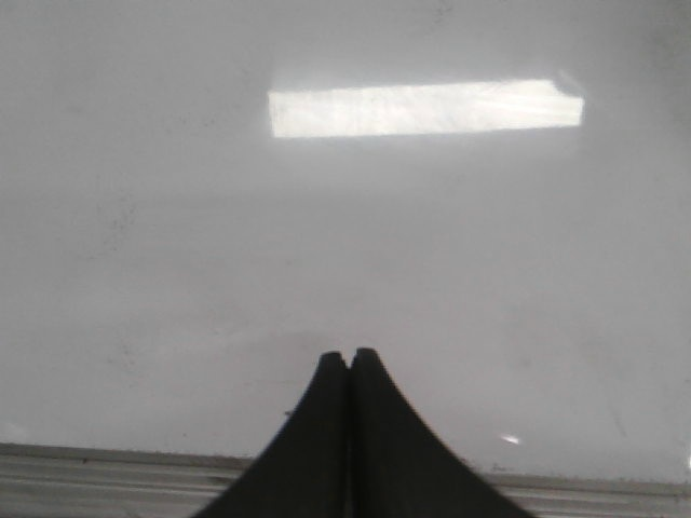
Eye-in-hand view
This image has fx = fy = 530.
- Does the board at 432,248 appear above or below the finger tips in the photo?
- above
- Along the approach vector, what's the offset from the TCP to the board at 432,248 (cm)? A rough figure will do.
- 6 centimeters
